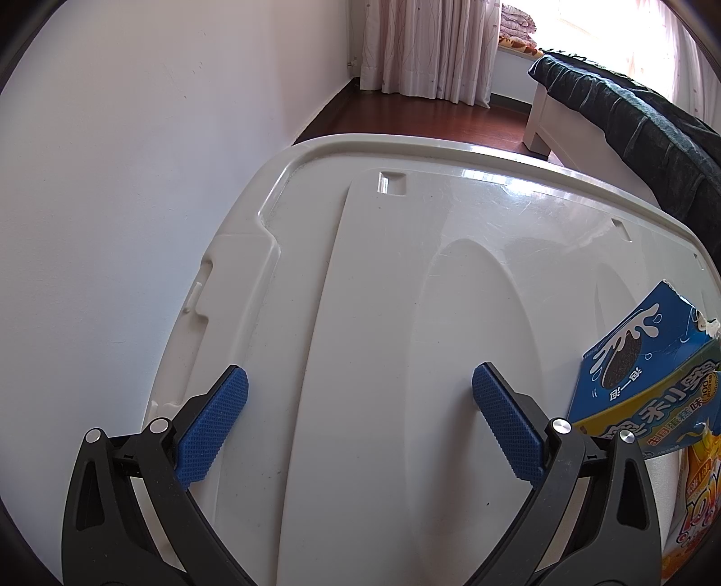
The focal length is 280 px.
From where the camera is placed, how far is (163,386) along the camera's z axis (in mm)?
97

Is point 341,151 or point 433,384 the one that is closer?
point 433,384

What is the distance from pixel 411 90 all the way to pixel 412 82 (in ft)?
0.183

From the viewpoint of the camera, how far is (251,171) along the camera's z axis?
58.3 cm

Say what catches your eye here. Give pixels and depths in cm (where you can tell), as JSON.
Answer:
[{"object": "dark cover", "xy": [631, 117]}, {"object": "white plastic bin lid", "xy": [397, 280], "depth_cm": 13.6}, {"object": "dark wood floor", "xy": [428, 117], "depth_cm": 115.6}, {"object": "white wall", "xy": [113, 203]}]

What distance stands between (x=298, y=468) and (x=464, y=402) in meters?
0.072

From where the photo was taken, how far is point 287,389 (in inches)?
4.14

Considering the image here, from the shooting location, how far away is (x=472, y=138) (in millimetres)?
1036

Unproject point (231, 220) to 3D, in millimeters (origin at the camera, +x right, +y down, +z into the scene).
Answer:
(-82, -45, 155)

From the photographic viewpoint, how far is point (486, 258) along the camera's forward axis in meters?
0.145

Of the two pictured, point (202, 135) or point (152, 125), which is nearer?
point (152, 125)

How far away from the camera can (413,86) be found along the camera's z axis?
1.284 meters

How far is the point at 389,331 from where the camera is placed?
4.76 inches

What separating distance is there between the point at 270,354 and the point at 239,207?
10.4 centimetres

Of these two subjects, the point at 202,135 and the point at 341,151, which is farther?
the point at 202,135

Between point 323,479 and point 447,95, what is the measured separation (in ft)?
6.012

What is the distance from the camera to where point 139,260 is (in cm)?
30.2

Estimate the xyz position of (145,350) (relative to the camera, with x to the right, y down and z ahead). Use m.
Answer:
(-0.339, 0.091, 0.324)
